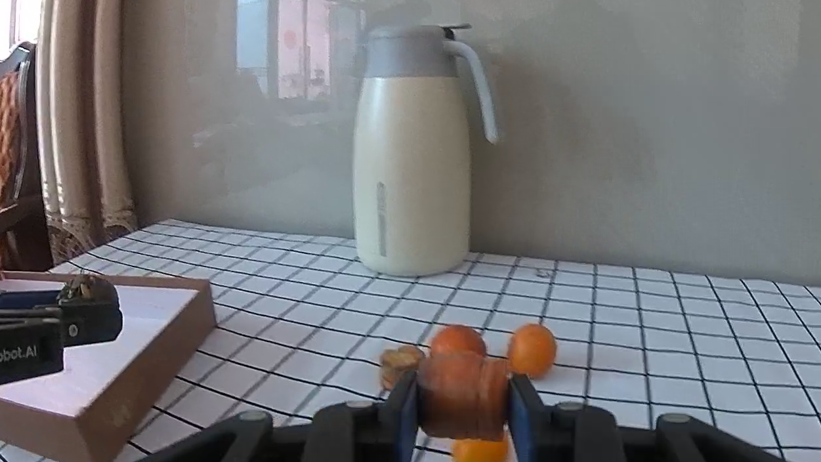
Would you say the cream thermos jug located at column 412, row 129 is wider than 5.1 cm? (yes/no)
Yes.

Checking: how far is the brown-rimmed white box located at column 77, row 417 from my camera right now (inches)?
The camera is 8.3 in from the brown-rimmed white box located at column 77, row 417.

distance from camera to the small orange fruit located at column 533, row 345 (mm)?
The camera is 346 mm from the small orange fruit located at column 533, row 345.

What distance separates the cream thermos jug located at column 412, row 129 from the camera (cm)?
48.5 cm.

